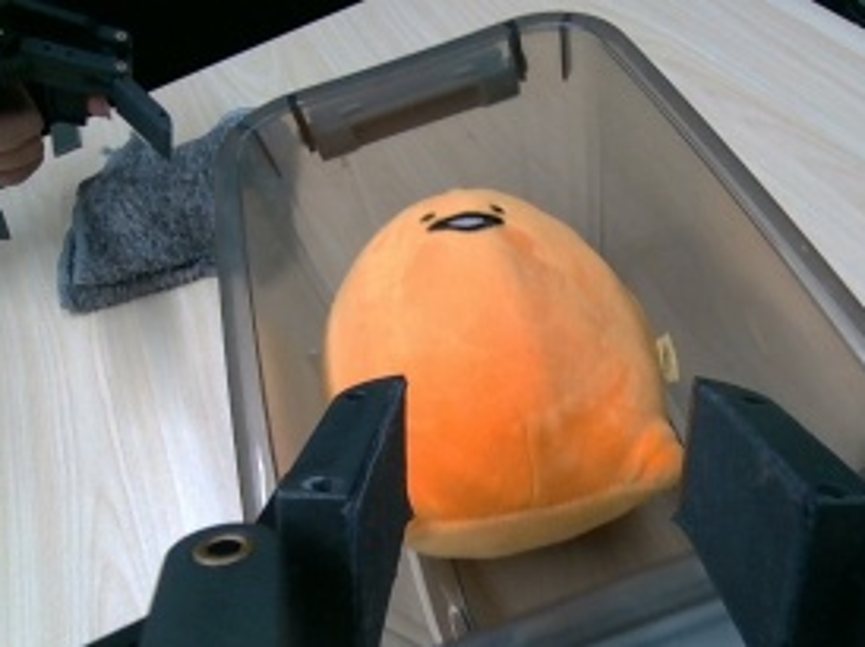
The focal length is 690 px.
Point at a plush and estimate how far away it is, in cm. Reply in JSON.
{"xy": [481, 307], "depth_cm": 22.0}
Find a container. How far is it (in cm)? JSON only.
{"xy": [531, 112], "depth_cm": 30.1}
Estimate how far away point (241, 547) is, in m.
0.069
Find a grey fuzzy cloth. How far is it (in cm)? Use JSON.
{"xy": [137, 250], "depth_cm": 39.6}
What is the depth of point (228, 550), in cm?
6.9
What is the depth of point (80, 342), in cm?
40.4
